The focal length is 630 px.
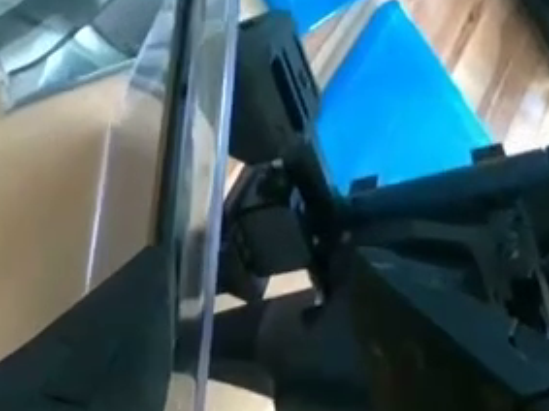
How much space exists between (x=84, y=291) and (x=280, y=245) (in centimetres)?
7.1

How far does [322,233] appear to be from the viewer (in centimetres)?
17.8

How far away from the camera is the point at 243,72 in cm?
15.2

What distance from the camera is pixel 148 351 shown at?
84mm

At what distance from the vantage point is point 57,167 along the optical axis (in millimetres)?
197

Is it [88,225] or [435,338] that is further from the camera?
[88,225]

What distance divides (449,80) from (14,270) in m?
0.25

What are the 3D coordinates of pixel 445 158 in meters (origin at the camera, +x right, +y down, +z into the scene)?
(0.087, -0.025, 0.335)

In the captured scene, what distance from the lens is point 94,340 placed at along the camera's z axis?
0.07 m

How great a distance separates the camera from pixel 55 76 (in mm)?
196

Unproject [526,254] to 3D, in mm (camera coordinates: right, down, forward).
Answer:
(52, 10, 139)

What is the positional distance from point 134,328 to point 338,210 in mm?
105

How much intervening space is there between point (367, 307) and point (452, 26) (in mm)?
295

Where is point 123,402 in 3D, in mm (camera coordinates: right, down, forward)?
(-18, 23, 72)

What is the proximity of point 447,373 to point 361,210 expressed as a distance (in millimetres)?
97

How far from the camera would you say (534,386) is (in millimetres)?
64

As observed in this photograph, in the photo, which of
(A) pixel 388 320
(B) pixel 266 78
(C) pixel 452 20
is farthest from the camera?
(C) pixel 452 20

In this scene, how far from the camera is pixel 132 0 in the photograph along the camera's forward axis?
0.22m

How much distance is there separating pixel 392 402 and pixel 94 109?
15.1 cm

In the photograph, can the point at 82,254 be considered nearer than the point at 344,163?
Yes

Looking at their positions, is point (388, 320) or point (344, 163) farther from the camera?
point (344, 163)

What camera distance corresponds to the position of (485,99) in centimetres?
37.9

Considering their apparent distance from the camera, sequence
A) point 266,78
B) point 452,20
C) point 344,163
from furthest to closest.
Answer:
point 452,20, point 344,163, point 266,78
